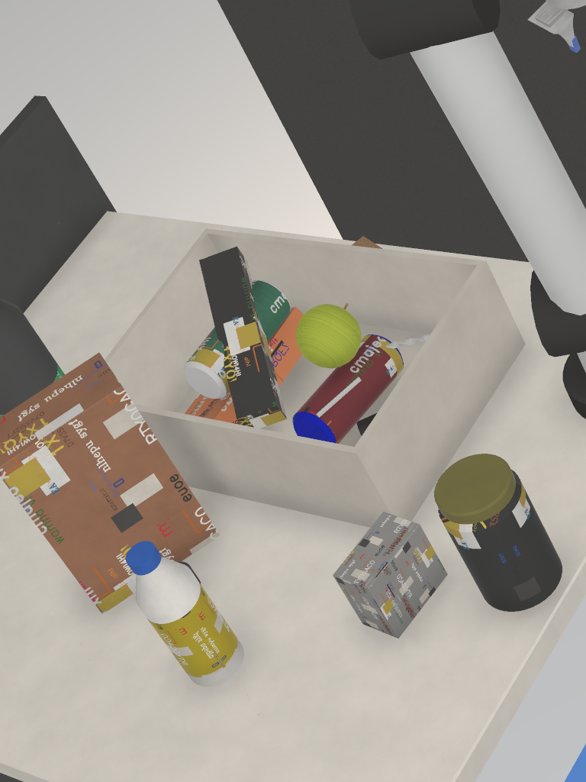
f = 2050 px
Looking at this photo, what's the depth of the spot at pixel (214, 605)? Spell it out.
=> one hundred ninety-three centimetres
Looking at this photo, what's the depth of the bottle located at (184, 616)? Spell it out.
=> one hundred ninety centimetres
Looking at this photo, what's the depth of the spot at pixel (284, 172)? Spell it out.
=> three hundred ninety-two centimetres
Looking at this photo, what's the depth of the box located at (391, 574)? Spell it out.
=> one hundred eighty-eight centimetres
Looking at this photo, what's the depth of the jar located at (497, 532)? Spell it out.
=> one hundred seventy-nine centimetres
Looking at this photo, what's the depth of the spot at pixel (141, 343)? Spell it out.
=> two hundred twenty-two centimetres
